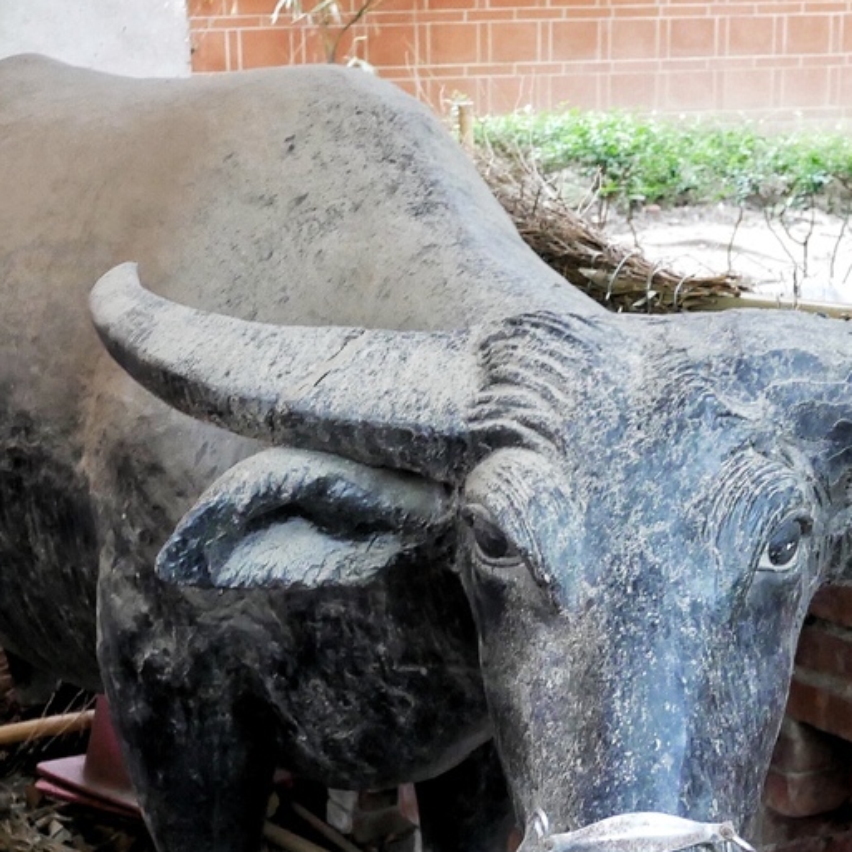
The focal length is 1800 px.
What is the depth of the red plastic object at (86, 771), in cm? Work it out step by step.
Edges: (99, 695), (99, 807)
Physical size ≈ 25.8 cm
Apparent size = 807 - 695 = 112 px
Distance = focal length × physical size / apparent size = 1800 × 25.8 / 112 = 414.6 cm
